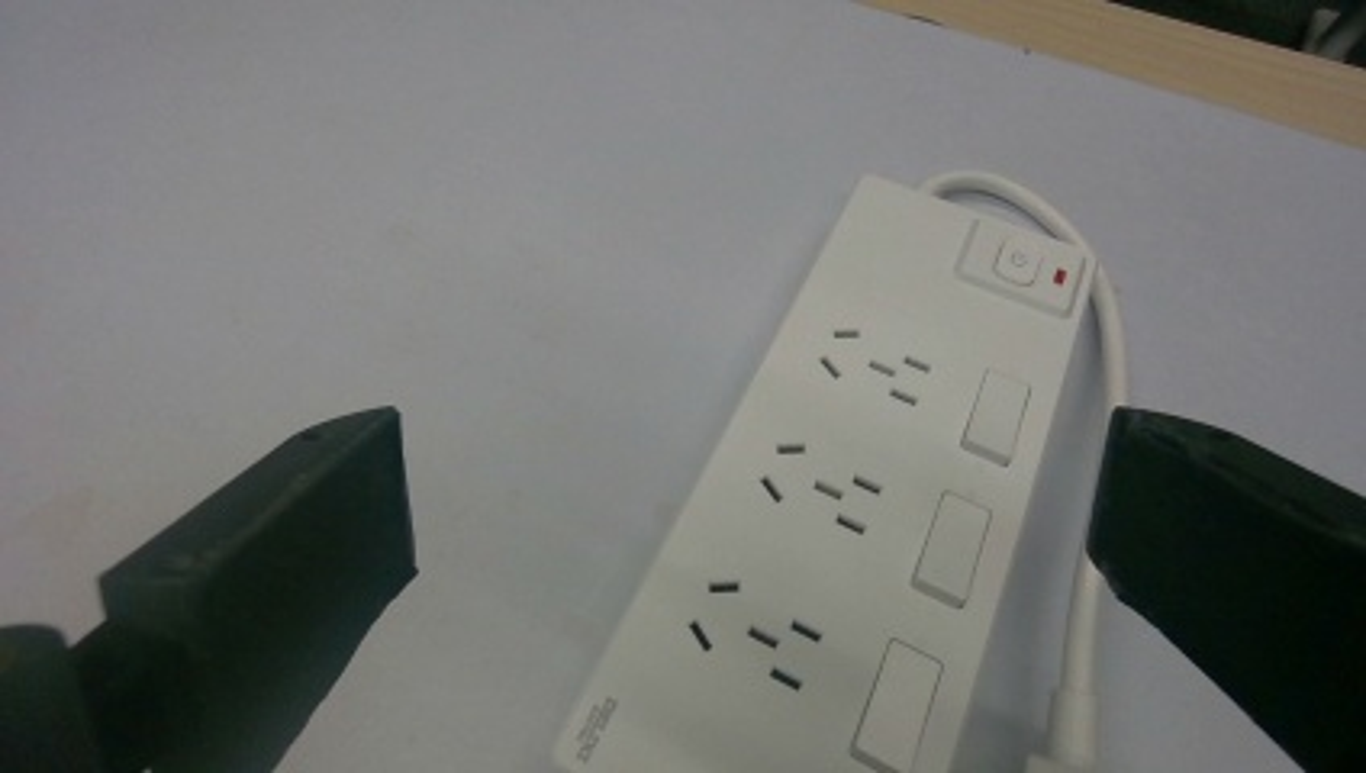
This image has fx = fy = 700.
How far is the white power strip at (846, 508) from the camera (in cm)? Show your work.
True span ≈ 8.5 cm
Edge pixels: (707, 464), (1011, 561)
Apparent span = √((1011 − 707)² + (561 − 464)²) = 319 px
Depth = focal length × true span ÷ apparent span = 700 × 8.5 ÷ 319 = 18.7 cm
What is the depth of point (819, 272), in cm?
23.3
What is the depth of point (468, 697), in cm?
19.3
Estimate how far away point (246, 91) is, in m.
0.316
